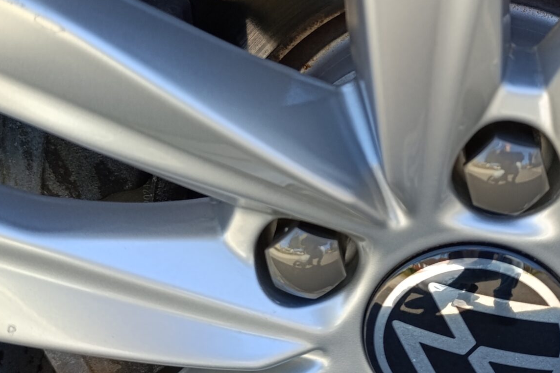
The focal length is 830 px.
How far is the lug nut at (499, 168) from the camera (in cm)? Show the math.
Endpoints: (459, 161), (551, 161)
Actual size: about 2.6 cm
Size in the image = 551 - 459 = 92 px
Depth = focal length * actual size / size in the image = 830 * 2.6 / 92 = 23.5 cm
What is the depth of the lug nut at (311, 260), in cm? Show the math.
Endpoints: (265, 259), (347, 259)
Actual size: about 2.5 cm
Size in the image = 347 - 265 = 82 px
Depth = focal length * actual size / size in the image = 830 * 2.5 / 82 = 25.3 cm
